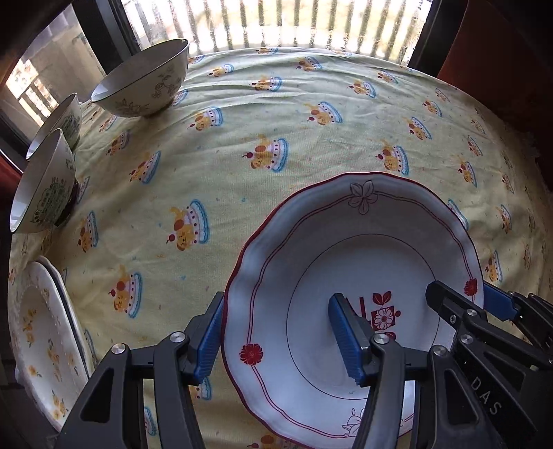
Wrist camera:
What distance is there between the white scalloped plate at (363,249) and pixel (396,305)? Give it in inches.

Approximately 1.8 in.

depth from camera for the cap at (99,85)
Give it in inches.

Not in the image.

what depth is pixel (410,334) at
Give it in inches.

Approximately 4.5 in.

